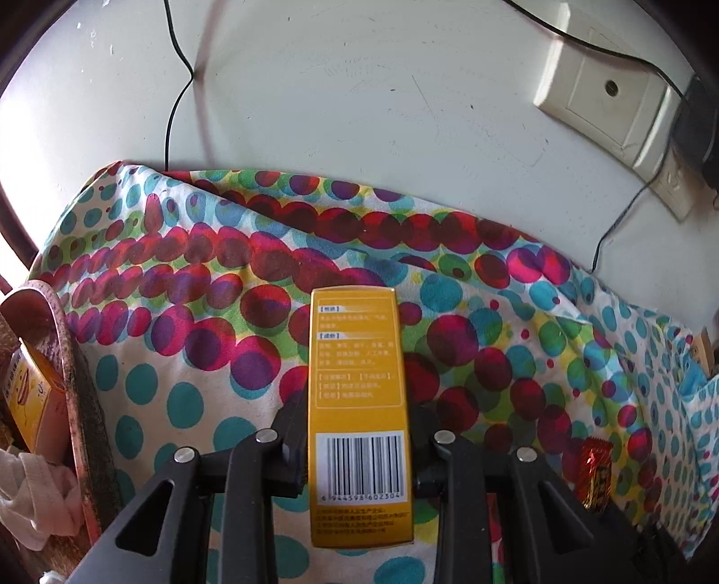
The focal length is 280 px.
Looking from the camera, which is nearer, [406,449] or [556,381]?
[406,449]

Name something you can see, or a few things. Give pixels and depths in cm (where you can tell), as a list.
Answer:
- woven basket (76,404)
- dotted cloth (179,314): 14.4 cm
- long yellow box (357,395): 8.0 cm
- white cloth (32,494)

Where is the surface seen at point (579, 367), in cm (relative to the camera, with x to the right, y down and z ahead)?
(15.6, 4.0, 14.1)

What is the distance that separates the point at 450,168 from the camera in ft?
0.54

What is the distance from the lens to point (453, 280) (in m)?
0.15

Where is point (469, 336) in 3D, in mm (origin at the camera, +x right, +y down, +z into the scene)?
(68, 16, 153)

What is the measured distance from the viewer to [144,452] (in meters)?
0.10

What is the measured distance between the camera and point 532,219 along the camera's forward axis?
0.17m

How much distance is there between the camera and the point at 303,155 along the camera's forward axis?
0.18 meters

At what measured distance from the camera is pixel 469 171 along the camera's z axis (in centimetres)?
16.0

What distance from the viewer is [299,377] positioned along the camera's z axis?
0.440ft

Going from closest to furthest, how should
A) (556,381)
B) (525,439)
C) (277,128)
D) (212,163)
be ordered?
1. (525,439)
2. (556,381)
3. (277,128)
4. (212,163)

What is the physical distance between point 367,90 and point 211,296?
0.16 meters

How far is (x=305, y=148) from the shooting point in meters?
0.18

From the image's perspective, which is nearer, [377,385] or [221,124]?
[377,385]

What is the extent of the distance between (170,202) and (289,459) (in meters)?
0.20

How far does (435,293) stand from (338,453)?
4.20 inches

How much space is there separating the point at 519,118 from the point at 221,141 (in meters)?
0.23
